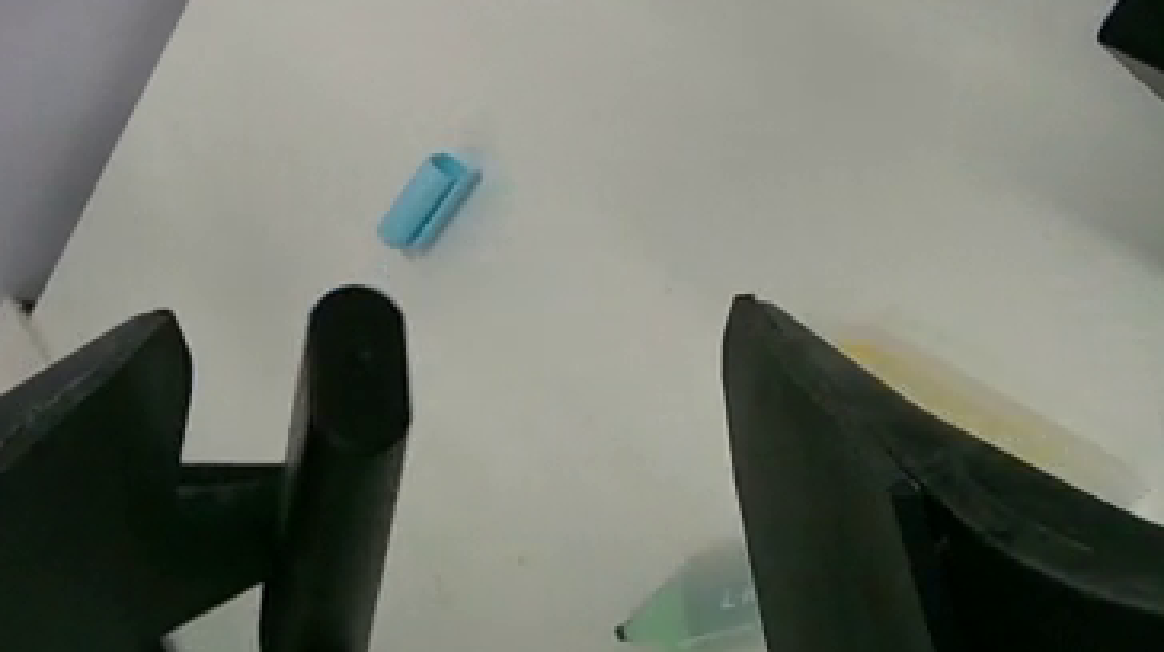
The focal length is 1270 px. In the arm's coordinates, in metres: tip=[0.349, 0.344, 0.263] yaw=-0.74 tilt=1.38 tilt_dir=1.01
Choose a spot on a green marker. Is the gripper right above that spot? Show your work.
Green marker: at (701, 608)
Spot straight below the gripper: (1128, 540)
Error right in the picture ≈ -0.116 m
Error up in the picture ≈ -0.007 m
Picture right, in the arm's axes = (cos(yaw), sin(yaw)) = (cos(-0.74), sin(-0.74)) = (0.738, -0.674)
Picture up, in the arm's axes = (-sin(yaw), cos(yaw)) = (0.674, 0.738)
Move = error right × picture right + error up × picture up = -0.116 × (0.738, -0.674) + (-0.007) × (0.674, 0.738) = (-0.090, 0.073) m
New position = tip + move = (0.349, 0.344) + (-0.090, 0.073) = (0.259, 0.417) m
Length of the move = √((-0.090)² + 0.073²) = 0.116 m
Lined up (within 0.02 m)? 0.116 ≥ 0.02, so no
